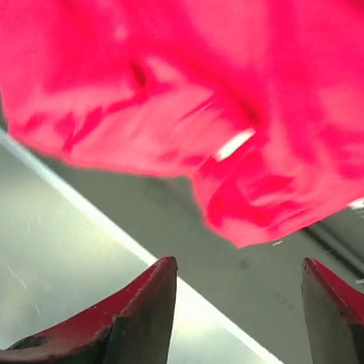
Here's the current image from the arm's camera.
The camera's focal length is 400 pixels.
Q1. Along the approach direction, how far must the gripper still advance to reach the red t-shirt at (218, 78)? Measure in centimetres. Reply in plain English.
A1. The approach-axis offset between the TCP and the red t-shirt at (218, 78) is 16.1 centimetres.

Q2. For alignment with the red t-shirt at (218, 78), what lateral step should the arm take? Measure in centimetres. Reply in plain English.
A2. The lateral shift required before the jaws line up with the red t-shirt at (218, 78) is 1.3 centimetres to the left.

